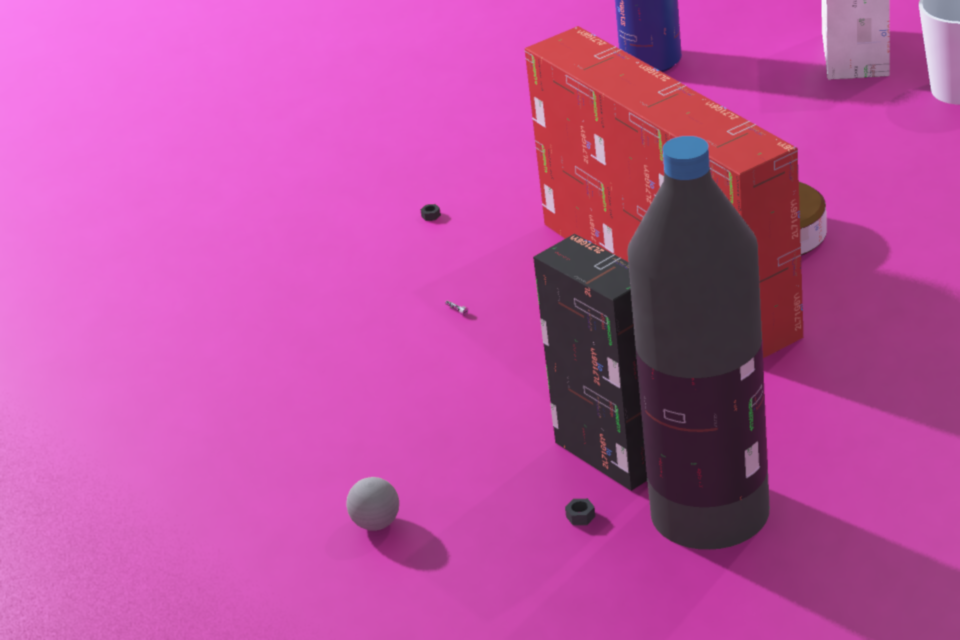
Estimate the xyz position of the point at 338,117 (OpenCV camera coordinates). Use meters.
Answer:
(-0.143, -0.204, 2.105)

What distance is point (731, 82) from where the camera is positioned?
2.072 metres

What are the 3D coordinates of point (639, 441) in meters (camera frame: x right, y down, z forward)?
(0.119, 0.090, 1.555)

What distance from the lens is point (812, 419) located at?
161.9 centimetres

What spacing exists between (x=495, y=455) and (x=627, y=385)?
0.155m

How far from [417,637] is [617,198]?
46.4 cm

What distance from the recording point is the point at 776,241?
1.638m

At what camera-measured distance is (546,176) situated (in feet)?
6.077

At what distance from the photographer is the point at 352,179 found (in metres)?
2.001

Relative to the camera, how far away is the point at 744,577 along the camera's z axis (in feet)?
4.859

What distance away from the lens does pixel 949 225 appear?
1.819 metres

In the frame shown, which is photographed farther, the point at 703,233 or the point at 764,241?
the point at 764,241

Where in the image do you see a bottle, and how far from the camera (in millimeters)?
(699, 357), 1411 millimeters

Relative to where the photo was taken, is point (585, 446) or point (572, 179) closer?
point (585, 446)

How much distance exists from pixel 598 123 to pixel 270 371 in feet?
1.129

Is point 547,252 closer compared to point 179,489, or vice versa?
point 547,252

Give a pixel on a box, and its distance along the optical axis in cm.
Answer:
[592, 357], 152.9 cm

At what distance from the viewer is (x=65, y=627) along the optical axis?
1.520 m

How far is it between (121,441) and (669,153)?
572 millimetres
